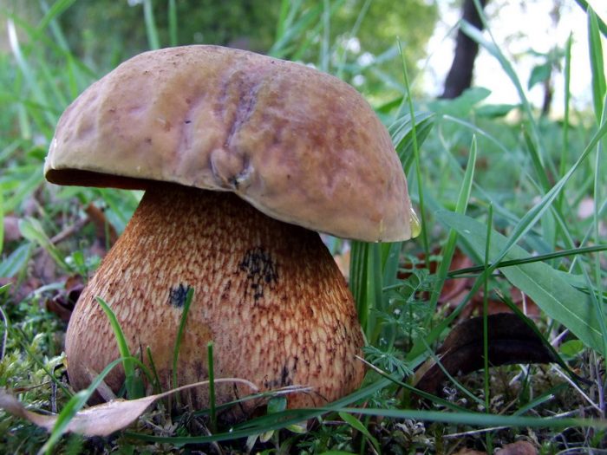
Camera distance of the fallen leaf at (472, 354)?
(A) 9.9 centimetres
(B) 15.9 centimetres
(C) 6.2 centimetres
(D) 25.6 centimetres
D

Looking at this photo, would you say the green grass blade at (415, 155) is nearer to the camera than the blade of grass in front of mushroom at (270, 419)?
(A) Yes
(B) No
B

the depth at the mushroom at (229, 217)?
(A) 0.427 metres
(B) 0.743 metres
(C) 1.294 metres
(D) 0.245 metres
D

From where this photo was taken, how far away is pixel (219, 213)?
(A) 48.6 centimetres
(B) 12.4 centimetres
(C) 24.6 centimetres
C

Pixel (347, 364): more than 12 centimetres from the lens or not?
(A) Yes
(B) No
A

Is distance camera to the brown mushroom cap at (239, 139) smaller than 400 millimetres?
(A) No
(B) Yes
B

